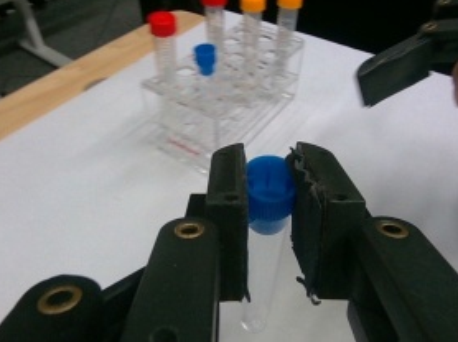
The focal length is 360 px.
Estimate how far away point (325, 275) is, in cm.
7.9
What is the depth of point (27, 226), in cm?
28.6
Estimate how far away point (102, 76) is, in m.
0.47
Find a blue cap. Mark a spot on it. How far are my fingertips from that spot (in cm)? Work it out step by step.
Where the fingertips would meet: pixel (266, 187), depth ≈ 11.4 cm
Blue cap: pixel (271, 183), depth ≈ 9.3 cm
Ahead = object depth − fingertip depth = 9.3 − 11.4 = -2.1 cm
Right of the fingertips ≈ 0.0 cm
Down from the fingertips ≈ -0.2 cm
Distance = √(ahead² + right² + down²) = √((-2.1)² + 0.0² + (-0.2)²) = 2.1 cm
